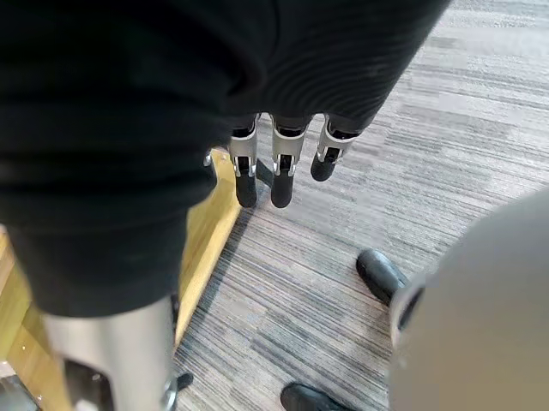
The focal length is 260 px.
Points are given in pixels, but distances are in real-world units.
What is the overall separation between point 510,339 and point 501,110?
1.947 feet

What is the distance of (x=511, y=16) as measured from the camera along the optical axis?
51.7 centimetres

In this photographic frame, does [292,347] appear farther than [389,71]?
Yes

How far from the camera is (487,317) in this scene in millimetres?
102

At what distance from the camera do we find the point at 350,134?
112mm

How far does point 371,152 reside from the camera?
57.3cm

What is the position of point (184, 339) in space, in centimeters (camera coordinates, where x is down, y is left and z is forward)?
(31.7, 20.8, 65.7)

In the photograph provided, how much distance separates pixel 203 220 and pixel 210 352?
12.73 inches

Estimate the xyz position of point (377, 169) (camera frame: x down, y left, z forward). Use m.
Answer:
(-0.096, -0.238, 0.561)

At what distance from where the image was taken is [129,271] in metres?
0.048

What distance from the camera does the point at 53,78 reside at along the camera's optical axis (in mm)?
34

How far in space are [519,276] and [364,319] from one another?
47.1cm

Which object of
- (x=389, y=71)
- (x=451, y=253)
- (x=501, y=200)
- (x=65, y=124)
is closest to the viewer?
(x=65, y=124)

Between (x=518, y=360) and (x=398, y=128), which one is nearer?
(x=518, y=360)

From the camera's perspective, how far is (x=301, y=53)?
0.051 meters

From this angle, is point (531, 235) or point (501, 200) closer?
point (531, 235)

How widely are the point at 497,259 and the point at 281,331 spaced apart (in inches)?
20.84

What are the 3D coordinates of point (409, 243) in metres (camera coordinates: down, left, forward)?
(0.058, -0.281, 0.514)

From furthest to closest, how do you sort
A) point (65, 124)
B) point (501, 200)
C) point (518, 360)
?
point (501, 200) → point (518, 360) → point (65, 124)

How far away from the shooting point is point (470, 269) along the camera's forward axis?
11.4 cm

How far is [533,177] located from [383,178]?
250 millimetres

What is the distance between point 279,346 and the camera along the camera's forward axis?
0.570 meters

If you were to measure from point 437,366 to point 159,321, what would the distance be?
0.400 ft
